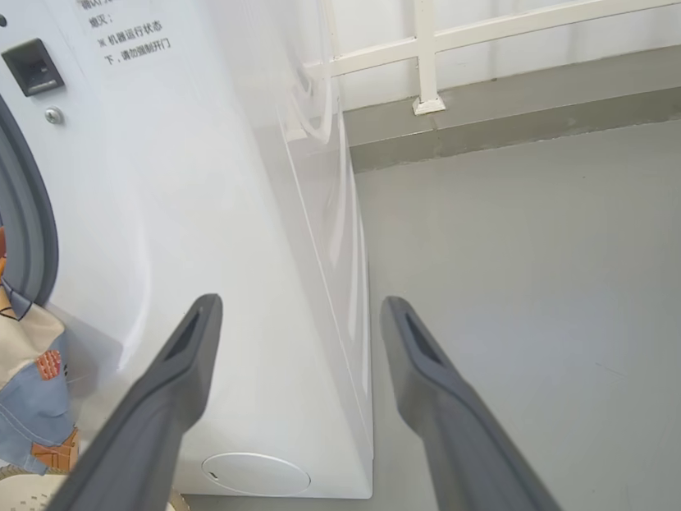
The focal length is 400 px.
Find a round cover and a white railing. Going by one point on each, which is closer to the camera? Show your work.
Round cover: pixel (256, 472), depth ≈ 36.3 cm
White railing: pixel (421, 27), depth ≈ 77.2 cm
Compare the depths: 36.3 < 77.2
Closer: round cover
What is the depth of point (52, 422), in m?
0.256
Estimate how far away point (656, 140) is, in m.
0.701
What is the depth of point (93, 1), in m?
0.139
